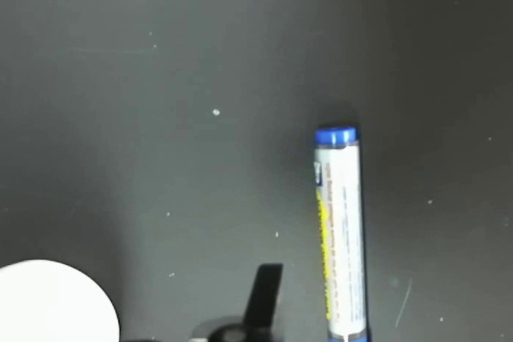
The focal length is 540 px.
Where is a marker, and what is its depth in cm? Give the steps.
Pixel: (343, 240)
Opposite edges: (323, 260), (365, 257)
Size in pixels = sqrt((365 - 323)**2 + (260 - 257)**2) = 42 px
True size ~ 1.9 cm
Distance from the camera = focal length * true size / size in pixels = 540 * 1.9 / 42 = 24.4 cm
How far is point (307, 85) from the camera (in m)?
0.228
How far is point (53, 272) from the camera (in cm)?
24.6
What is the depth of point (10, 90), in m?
0.234
